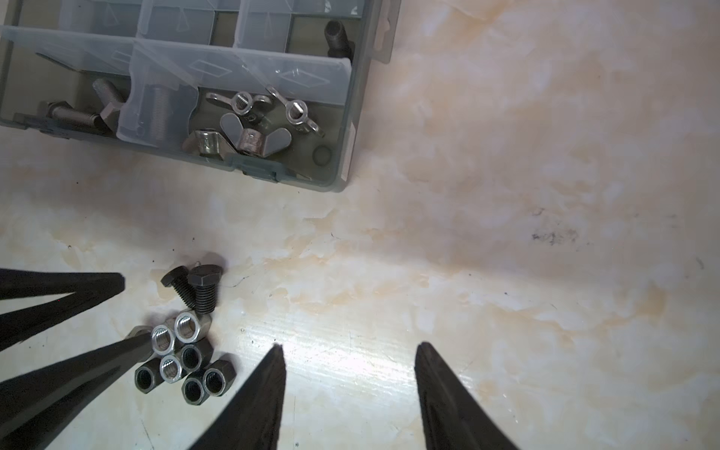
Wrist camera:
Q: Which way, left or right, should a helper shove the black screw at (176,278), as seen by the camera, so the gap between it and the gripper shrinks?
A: right
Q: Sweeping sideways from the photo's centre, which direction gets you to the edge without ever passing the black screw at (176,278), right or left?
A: right
